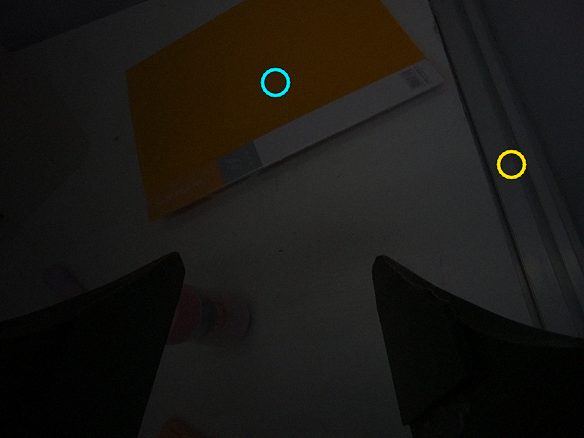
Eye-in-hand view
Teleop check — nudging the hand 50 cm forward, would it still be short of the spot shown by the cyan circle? no
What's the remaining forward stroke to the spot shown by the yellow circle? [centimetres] Around 15.6 cm to go.
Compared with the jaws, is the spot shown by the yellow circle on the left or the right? Should be right.
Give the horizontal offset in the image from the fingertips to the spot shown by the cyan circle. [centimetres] 1.4 cm left, approximately.
